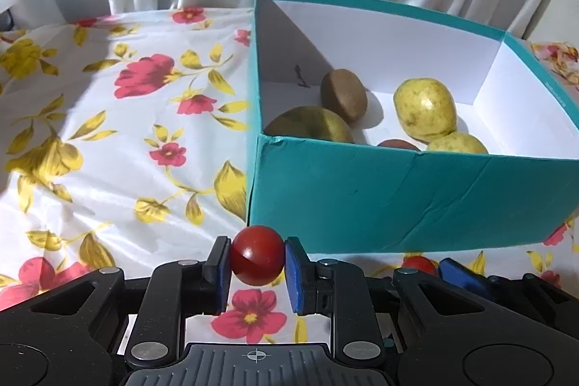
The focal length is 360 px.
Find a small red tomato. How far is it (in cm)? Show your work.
Location: (258, 253)
Opposite edges: (257, 225), (257, 286)
Size in pixels = 286 - 225 = 61 px
Actual size ≈ 2.5 cm
Distance = focal length × actual size / size in pixels = 360 × 2.5 / 61 = 14.8 cm
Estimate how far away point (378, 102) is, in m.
0.368
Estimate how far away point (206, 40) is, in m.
0.433
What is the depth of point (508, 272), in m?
0.226
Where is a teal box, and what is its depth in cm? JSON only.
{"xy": [362, 197], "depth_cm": 18.6}
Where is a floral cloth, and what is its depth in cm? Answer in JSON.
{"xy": [103, 147], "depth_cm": 29.8}
